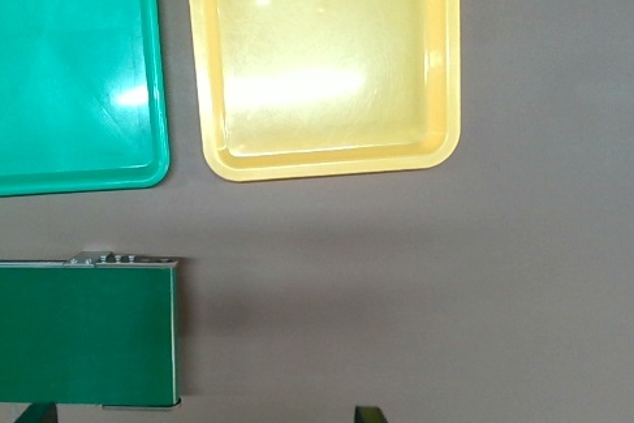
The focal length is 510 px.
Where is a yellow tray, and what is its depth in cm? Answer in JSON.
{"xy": [326, 27], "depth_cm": 52.4}
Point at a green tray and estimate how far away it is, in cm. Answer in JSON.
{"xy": [37, 11], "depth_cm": 53.1}
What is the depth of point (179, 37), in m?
0.530
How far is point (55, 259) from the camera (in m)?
0.578
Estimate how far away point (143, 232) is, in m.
0.568
